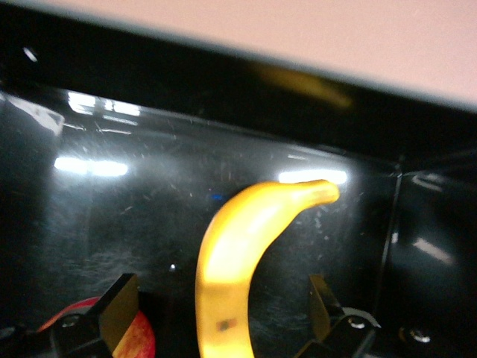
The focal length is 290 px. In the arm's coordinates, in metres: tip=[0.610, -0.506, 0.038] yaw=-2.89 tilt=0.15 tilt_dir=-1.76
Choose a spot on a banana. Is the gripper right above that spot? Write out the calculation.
Banana: pixel (238, 246)
Where the gripper would land: (222, 291)
Error right in the picture: about 0.010 m
Error up in the picture: about 0.025 m
Picture right, in the arm's axes = (cos(yaw), sin(yaw)) = (cos(-2.89), sin(-2.89)) = (-0.969, -0.249)
Picture up, in the arm's axes = (-sin(yaw), cos(yaw)) = (0.249, -0.969)
Move = error right * picture right + error up * picture up = 0.010 * (-0.969, -0.249) + 0.025 * (0.249, -0.969) = (-0.003, -0.027) m
Goal = tip + move = (0.610, -0.506) + (-0.003, -0.027) = (0.607, -0.533) m
Length of the move = sqrt((-0.003)^2 + (-0.027)^2) = 0.027 m
Lined up (within 0.02 m)? 0.027 >= 0.02, so no
